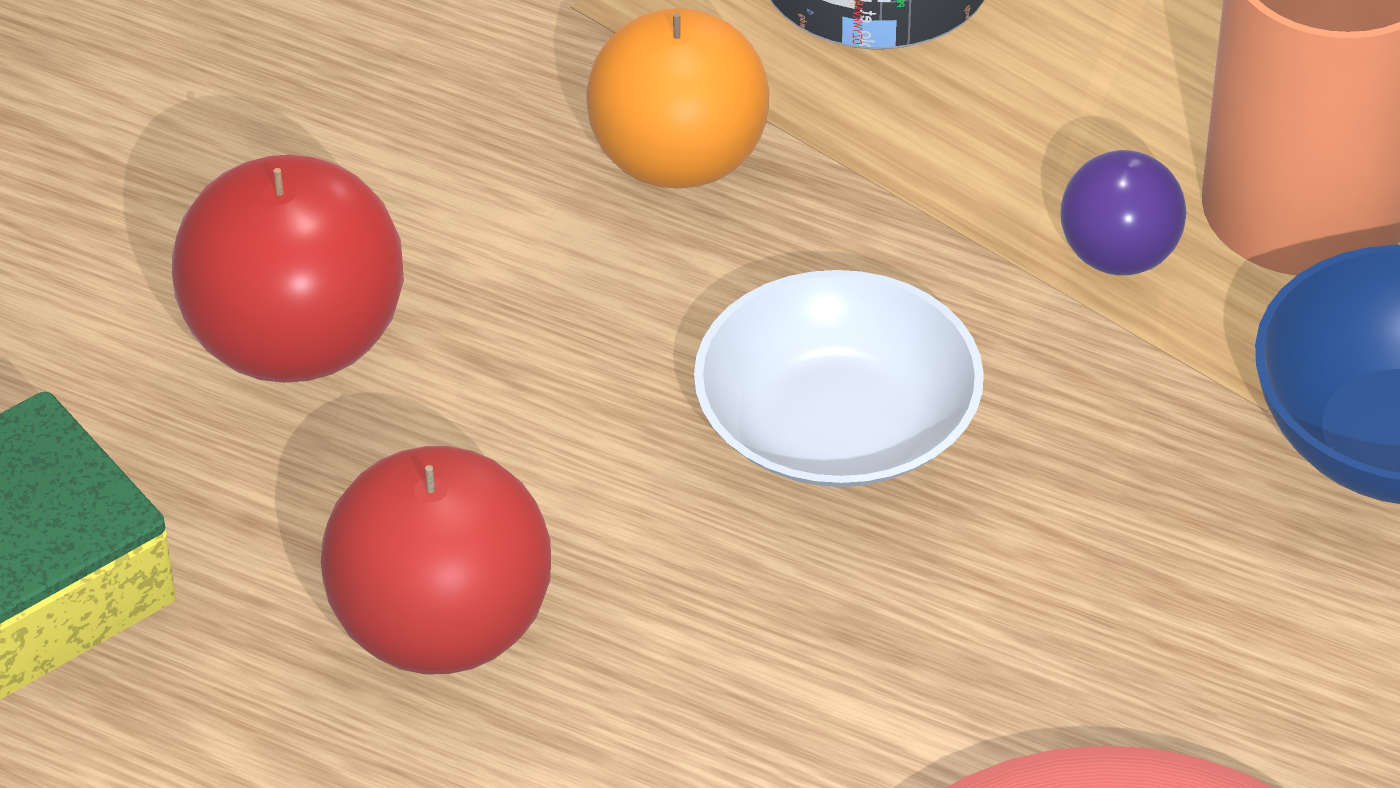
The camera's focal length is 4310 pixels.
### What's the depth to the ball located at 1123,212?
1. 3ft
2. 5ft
2.

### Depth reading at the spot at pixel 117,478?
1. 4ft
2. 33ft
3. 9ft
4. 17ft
1.

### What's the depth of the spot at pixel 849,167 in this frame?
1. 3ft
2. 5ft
2.

